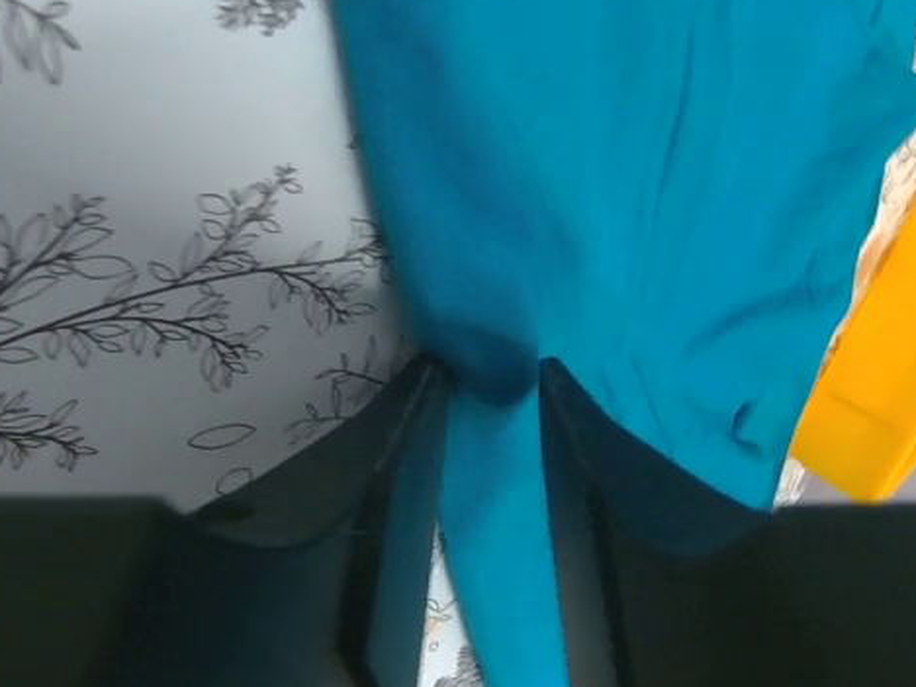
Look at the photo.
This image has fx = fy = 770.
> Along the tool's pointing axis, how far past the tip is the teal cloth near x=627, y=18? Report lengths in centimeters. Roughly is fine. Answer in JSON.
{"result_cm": 5}
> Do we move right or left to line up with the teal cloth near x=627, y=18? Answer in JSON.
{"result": "right"}
